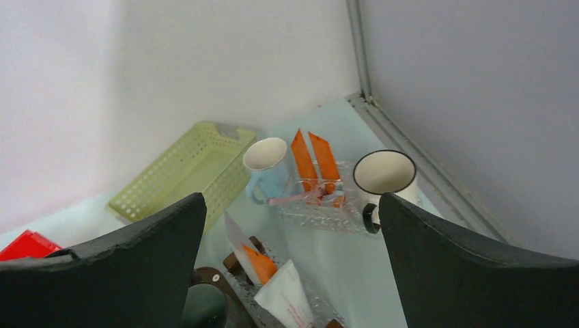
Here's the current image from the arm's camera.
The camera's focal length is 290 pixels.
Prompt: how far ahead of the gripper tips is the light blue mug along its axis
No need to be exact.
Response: 27 centimetres

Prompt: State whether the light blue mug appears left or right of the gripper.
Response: Left

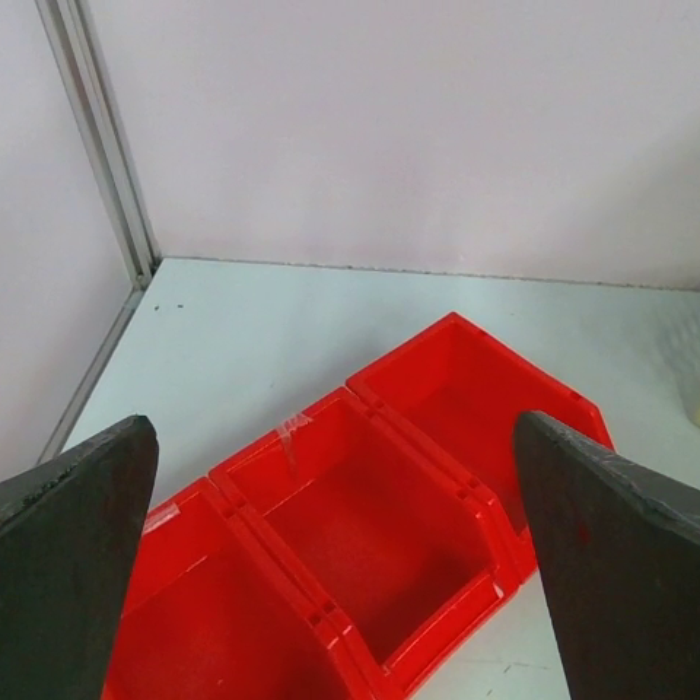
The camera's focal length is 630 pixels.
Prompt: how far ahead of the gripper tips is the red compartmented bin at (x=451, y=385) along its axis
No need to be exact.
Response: 25 centimetres

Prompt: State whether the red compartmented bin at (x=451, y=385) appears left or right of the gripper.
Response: Right

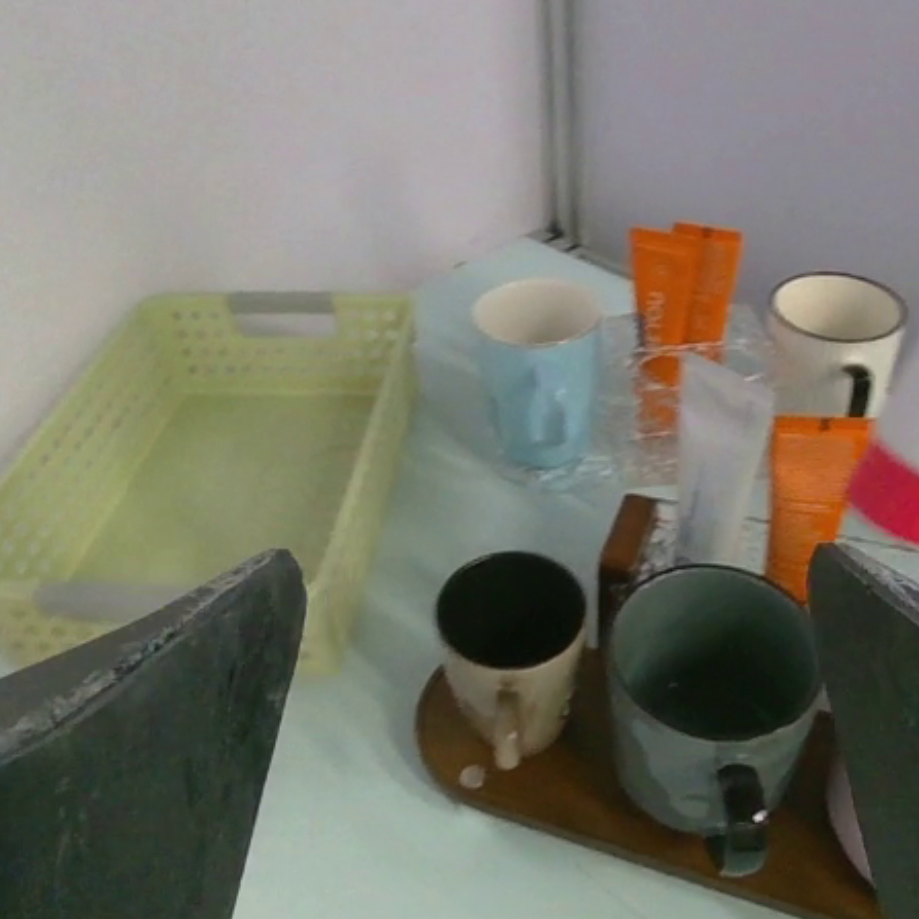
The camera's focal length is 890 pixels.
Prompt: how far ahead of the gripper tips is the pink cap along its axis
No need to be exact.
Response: 6 centimetres

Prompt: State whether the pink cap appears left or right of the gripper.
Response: Right

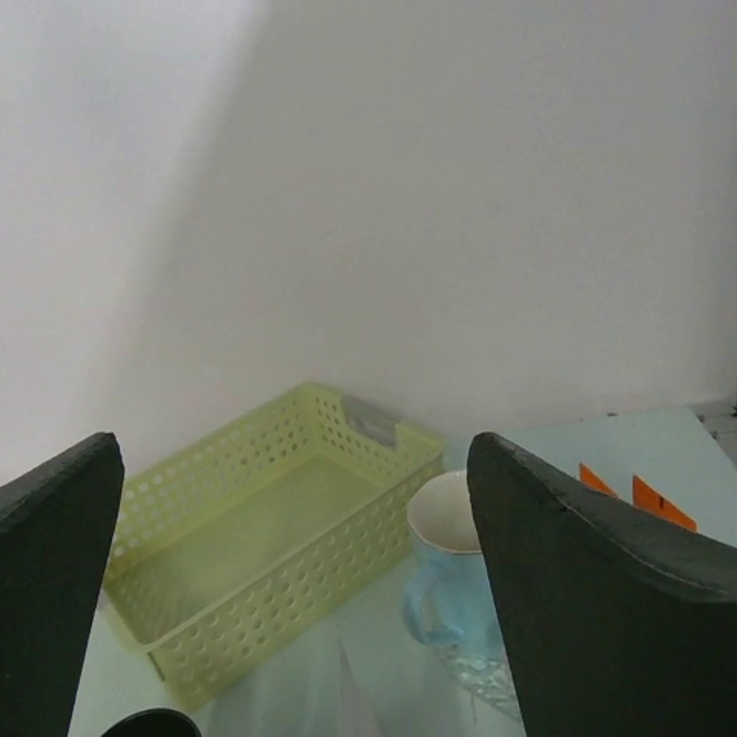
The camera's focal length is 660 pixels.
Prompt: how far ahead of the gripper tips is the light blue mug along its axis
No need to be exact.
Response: 6 centimetres

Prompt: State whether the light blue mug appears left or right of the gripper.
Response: Right

